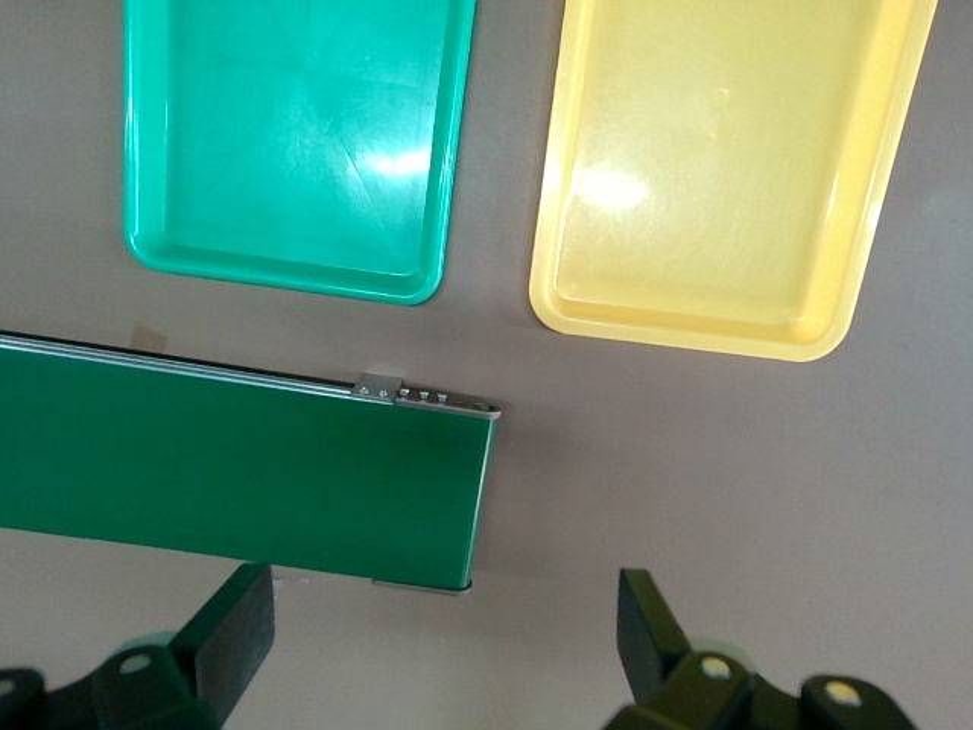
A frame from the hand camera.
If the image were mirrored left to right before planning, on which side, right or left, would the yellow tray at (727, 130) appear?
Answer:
Left.
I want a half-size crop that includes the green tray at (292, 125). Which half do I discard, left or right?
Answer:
Right.
